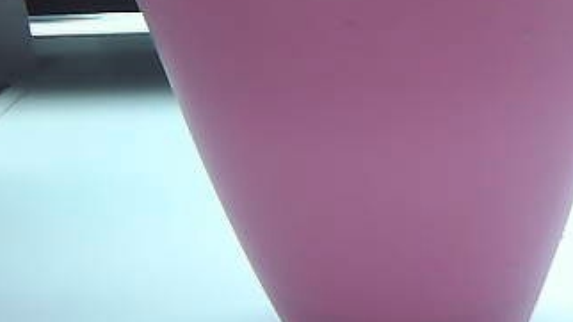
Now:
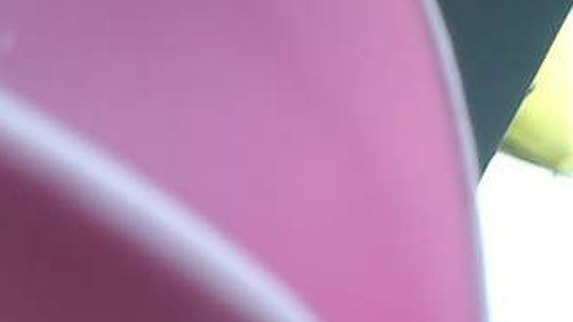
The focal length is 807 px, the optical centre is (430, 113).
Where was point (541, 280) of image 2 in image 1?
out of view
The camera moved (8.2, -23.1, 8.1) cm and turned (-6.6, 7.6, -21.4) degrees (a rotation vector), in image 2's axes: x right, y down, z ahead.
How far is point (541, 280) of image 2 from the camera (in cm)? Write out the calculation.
In image 1: out of view, so can't triangulate
Estimated depth ~ 61.3 cm
